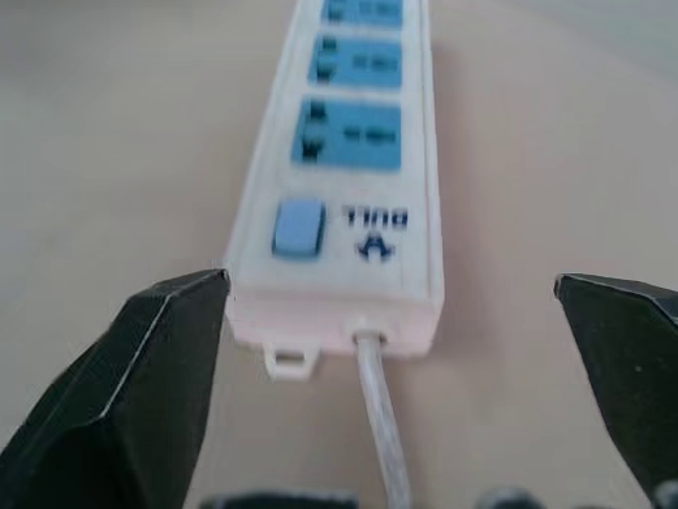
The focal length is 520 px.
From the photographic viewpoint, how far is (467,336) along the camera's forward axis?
17.6 centimetres

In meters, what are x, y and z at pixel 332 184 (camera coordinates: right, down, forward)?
(-0.002, -0.022, 0.164)

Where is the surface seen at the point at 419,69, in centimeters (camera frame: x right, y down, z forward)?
(3.3, -7.5, 20.6)

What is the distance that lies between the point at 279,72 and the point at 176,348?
0.150 m

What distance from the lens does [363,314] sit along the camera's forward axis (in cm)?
14.5

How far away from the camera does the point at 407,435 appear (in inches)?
6.05

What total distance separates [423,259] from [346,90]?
0.267 feet

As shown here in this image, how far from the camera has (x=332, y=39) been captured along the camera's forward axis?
0.214 metres

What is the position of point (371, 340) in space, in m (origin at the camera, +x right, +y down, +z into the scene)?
(0.010, 0.025, 0.153)

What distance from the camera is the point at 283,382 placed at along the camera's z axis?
0.532 feet

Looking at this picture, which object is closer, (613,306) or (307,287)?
(613,306)

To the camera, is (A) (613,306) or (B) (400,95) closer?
(A) (613,306)

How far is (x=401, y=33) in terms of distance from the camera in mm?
222

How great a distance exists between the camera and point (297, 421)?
0.505 ft

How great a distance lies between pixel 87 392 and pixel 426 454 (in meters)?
0.112

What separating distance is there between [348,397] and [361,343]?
20 mm

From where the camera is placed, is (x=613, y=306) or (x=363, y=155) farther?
(x=363, y=155)

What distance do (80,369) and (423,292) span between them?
9.6 cm

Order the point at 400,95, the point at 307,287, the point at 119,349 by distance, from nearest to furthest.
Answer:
the point at 119,349 < the point at 307,287 < the point at 400,95

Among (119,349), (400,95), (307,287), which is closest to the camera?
(119,349)

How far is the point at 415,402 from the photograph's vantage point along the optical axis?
161 mm

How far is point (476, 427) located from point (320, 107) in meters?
0.121

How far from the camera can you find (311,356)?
0.165 meters
